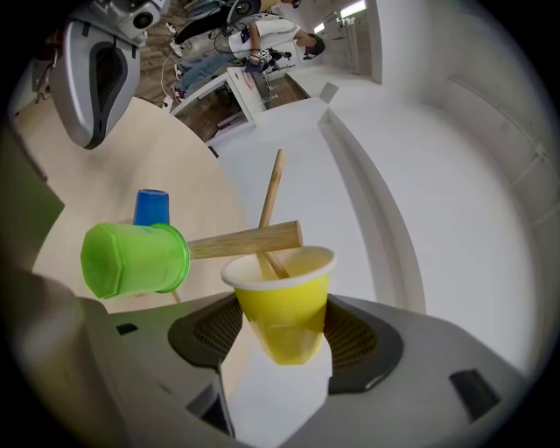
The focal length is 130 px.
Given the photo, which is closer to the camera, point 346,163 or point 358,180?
point 358,180

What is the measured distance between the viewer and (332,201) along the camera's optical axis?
755mm

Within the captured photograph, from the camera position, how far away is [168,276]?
0.337 feet

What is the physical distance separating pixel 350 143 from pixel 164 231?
114.9cm

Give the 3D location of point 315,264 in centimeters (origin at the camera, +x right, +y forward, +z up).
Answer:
(2.7, 9.9, -3.1)

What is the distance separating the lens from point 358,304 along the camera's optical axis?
0.248 ft

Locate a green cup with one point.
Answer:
[135,261]

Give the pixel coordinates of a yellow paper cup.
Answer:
[283,301]

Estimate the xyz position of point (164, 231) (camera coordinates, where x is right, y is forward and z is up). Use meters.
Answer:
(-0.121, 0.112, -0.006)

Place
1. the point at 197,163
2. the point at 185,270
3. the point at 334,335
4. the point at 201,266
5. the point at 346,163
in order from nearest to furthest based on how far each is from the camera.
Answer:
the point at 334,335 → the point at 185,270 → the point at 201,266 → the point at 197,163 → the point at 346,163

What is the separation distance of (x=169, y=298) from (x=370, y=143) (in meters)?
1.18

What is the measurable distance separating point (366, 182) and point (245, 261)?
0.90 metres

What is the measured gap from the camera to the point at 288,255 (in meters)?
0.11

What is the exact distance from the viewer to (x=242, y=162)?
1.24 m

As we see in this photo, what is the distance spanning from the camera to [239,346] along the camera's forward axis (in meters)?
0.41

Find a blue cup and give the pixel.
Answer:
[151,207]

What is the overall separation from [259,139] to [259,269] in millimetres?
1548

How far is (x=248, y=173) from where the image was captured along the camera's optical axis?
44.13 inches

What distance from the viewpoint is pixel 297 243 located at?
10.1cm

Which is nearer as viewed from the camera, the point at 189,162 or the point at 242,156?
the point at 189,162
